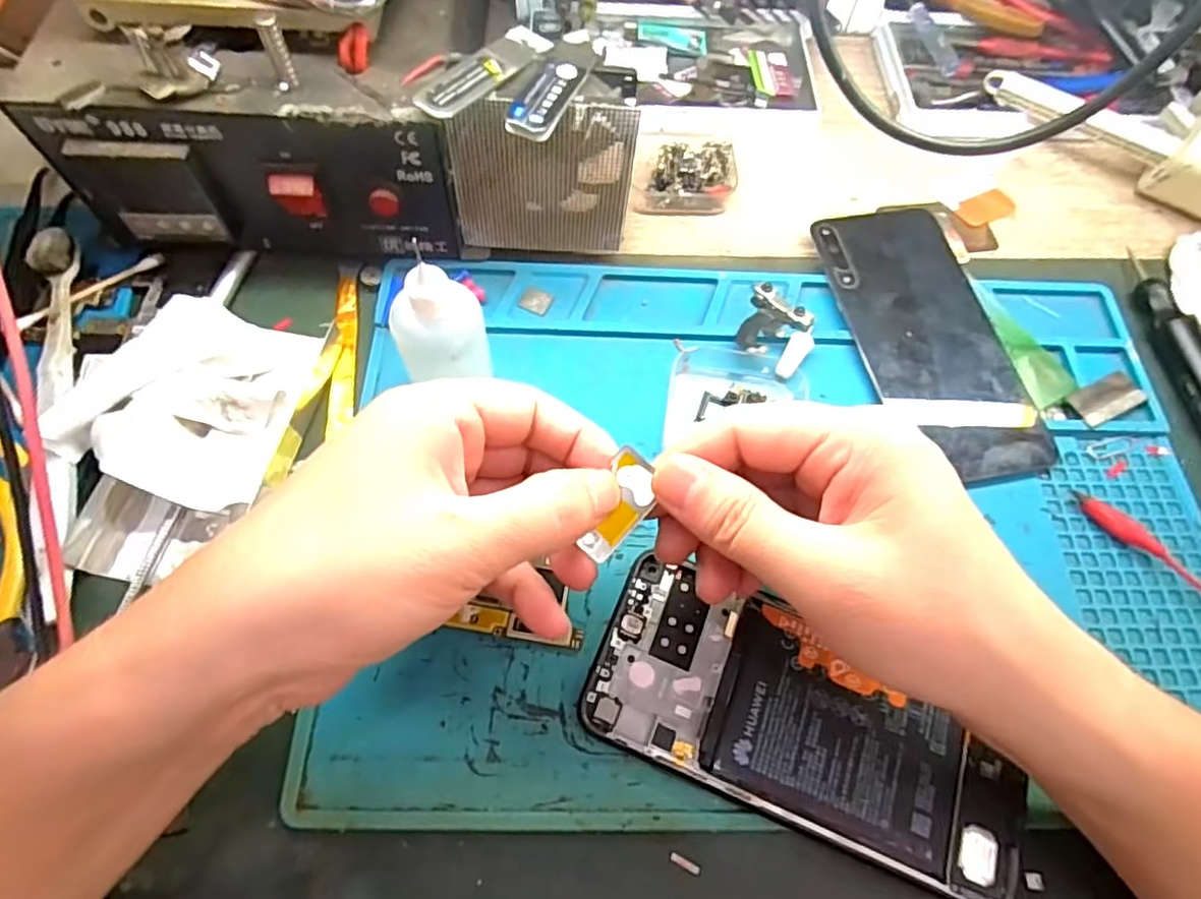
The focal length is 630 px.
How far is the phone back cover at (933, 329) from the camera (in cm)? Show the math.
Edges: (859, 214), (998, 481)
True size ≈ 15.0 cm
Size in pixels = √((998 − 859)² + (481 − 214)²) = 301 px
Depth = focal length × true size / size in pixels = 630 × 15.0 / 301 = 31.4 cm
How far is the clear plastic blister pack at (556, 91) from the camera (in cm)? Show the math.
Edges: (586, 43), (523, 138)
True size ≈ 4.5 cm
Size in pixels = √((586 − 523)² + (138 − 43)²) = 114 px
Depth = focal length × true size / size in pixels = 630 × 4.5 / 114 = 24.9 cm
